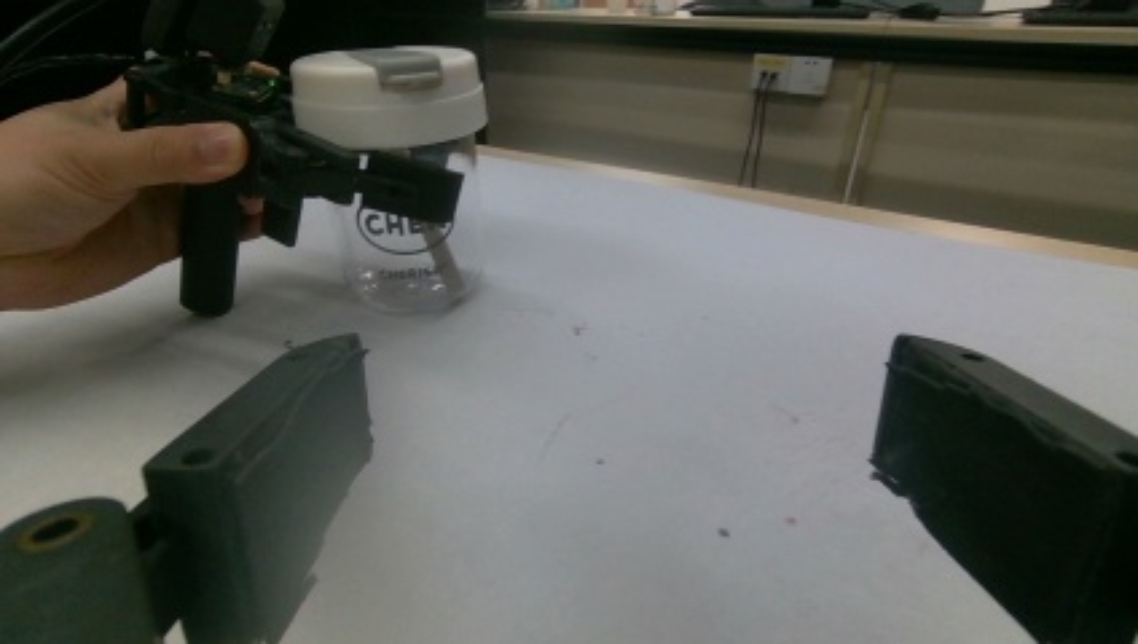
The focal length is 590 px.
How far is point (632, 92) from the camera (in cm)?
151.6
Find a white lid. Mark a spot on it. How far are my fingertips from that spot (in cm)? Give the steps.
Where the fingertips would meet: at (614, 355), depth ≈ 11.2 cm
White lid: at (382, 100), depth ≈ 22.6 cm
Ahead = object depth - fingertip depth = 22.6 - 11.2 = 11.4 cm
Right of the fingertips ≈ -8.1 cm
Down from the fingertips ≈ -9.2 cm
Total distance = √(ahead² + right² + down²) = √(11.4² + (-8.1)² + (-9.2)²) = 16.7 cm
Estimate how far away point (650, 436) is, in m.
0.212
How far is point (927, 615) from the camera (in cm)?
15.2
